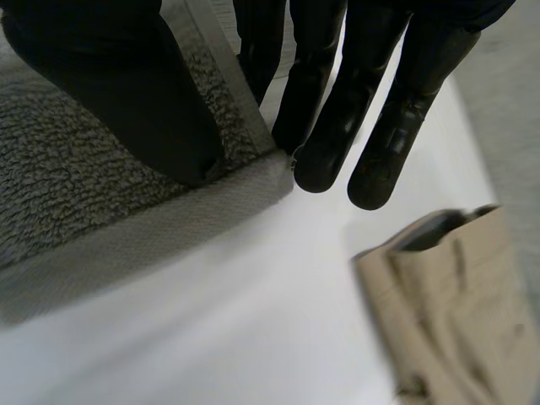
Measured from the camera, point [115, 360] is 6.4 inches away.
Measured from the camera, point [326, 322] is 10.1 inches away.
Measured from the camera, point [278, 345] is 8.9 inches away.
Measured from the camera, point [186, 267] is 7.7 inches away.
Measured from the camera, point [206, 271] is 8.0 inches away.
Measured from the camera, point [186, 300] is 7.6 inches away.
